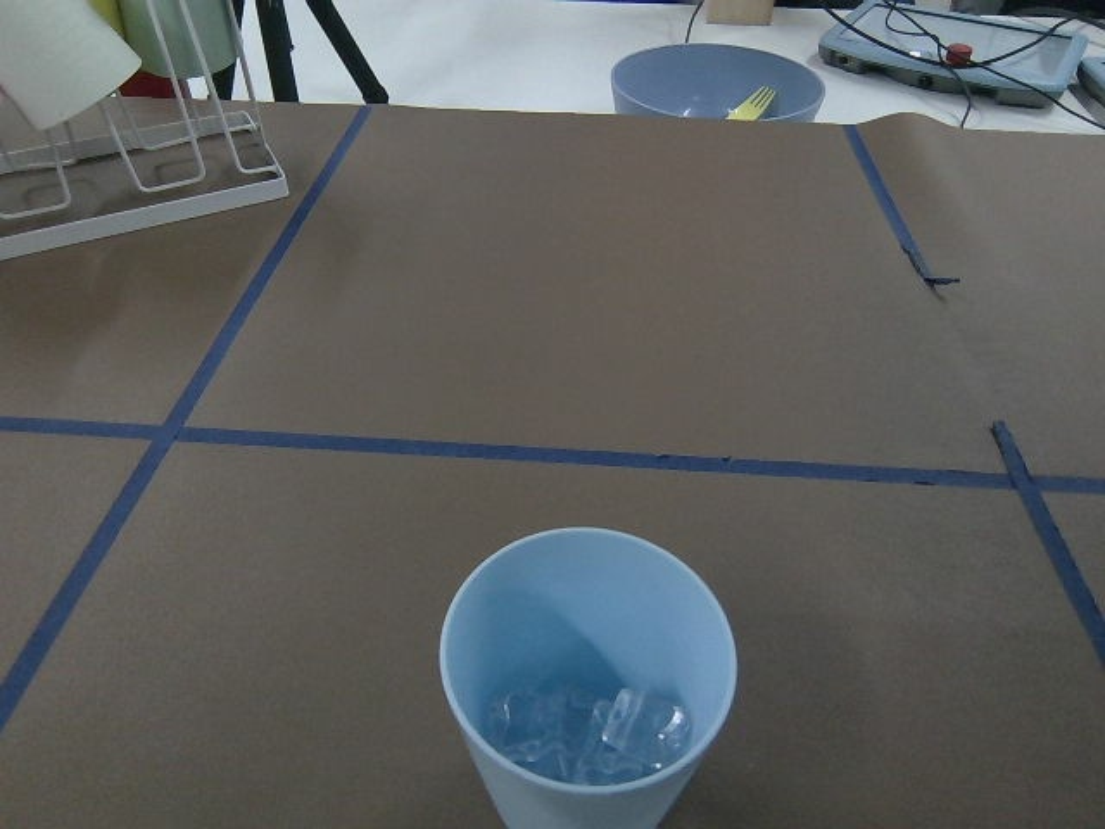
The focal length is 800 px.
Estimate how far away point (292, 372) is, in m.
0.420
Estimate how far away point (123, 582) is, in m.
0.324
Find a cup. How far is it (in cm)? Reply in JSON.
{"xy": [577, 605], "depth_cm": 25.2}
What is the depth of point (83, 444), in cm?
38.0
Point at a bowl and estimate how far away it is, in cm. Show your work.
Pixel: (684, 78)
Opposite edges: (611, 78), (822, 84)
Size in the image = sqrt((822 - 611)^2 + (84 - 78)^2) = 211 px
Actual size: about 19.6 cm
Depth = focal length * actual size / size in the image = 800 * 19.6 / 211 = 74.3 cm
